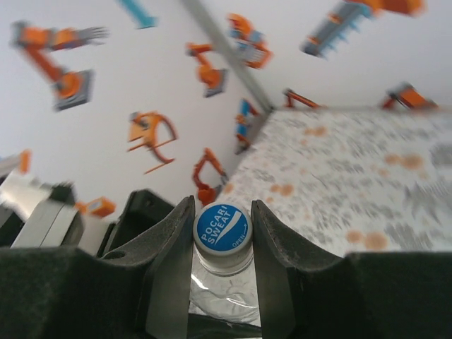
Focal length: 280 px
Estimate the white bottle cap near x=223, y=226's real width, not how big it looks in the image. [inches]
1.0 in

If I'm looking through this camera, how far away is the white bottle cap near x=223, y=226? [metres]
0.130 m

